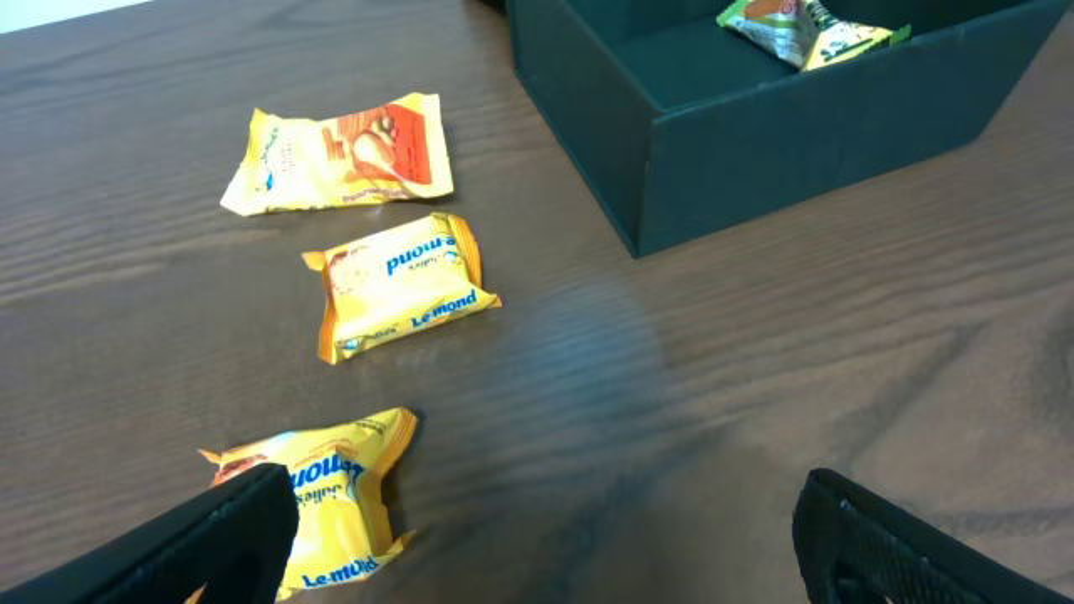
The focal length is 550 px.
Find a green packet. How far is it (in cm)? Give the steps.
Location: (789, 26)
Endpoints: (742, 35), (908, 35)
Size in the image = 908 - 742 = 166 px
True size: about 9.6 cm
Depth = focal length * true size / size in the image = 550 * 9.6 / 166 = 31.8 cm
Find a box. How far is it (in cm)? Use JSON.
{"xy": [707, 135], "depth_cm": 21.1}
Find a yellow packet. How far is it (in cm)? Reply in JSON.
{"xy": [338, 458], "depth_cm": 18.7}
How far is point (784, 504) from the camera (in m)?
0.193
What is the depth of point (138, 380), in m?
0.244
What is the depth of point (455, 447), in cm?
21.5
